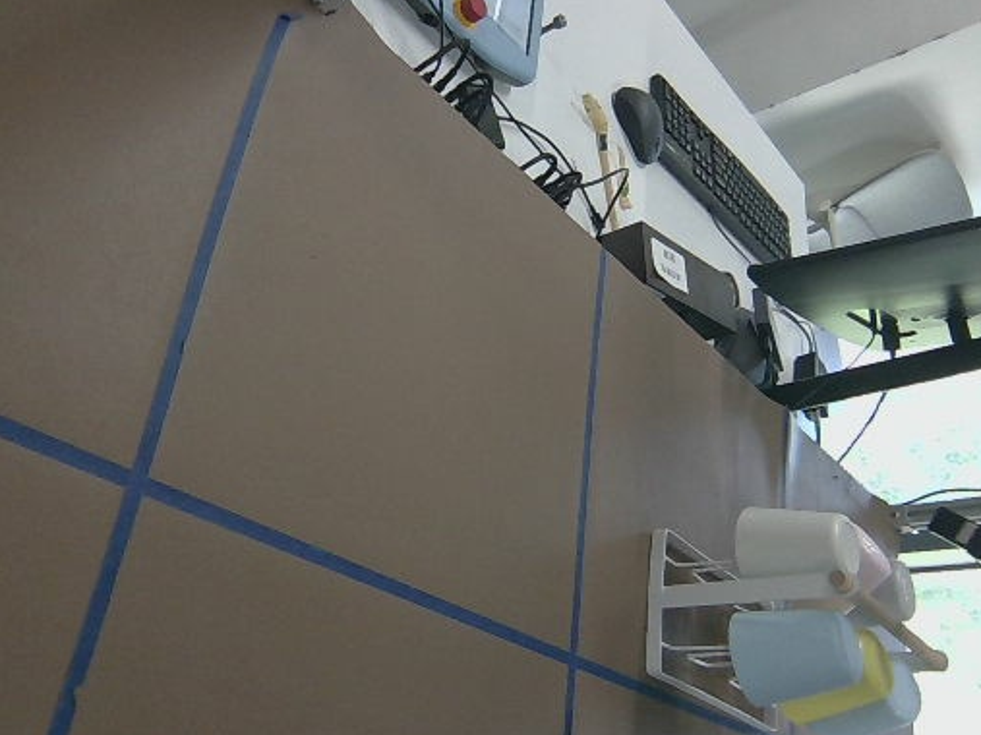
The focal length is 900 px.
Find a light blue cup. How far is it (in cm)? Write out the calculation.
Pixel: (798, 652)
Opposite edges: (732, 659), (862, 654)
Span in pixels = sqrt((862 - 732)^2 + (659 - 654)^2) = 130 px
True span: about 9.8 cm
Depth = focal length * true span / span in pixels = 900 * 9.8 / 130 = 67.8 cm
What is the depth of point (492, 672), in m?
0.633
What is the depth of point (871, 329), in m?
1.224
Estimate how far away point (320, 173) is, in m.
0.620
